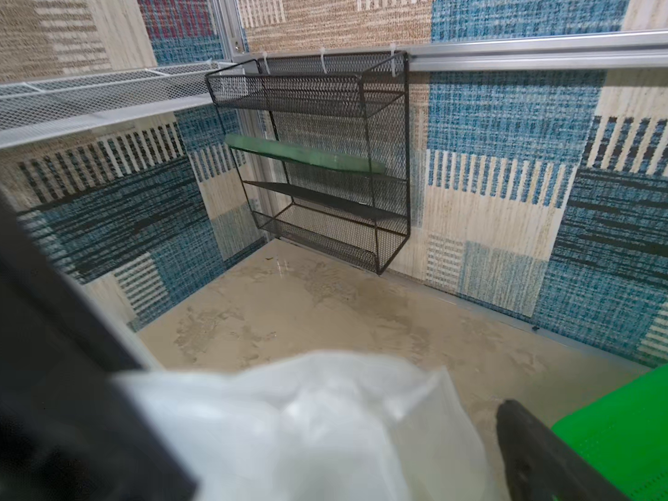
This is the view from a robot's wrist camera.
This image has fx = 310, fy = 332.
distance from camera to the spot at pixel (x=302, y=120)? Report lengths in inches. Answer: Maybe 25.4in.
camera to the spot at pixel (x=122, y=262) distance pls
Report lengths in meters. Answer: Somewhere near 0.610m.
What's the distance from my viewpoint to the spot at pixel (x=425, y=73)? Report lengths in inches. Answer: Somewhere near 18.0in.
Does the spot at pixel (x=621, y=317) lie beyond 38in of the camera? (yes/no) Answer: No
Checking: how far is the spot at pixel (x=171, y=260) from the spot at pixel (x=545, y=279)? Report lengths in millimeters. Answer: Roughly 726mm.
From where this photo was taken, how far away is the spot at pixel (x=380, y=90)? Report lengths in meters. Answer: That's 0.472m.
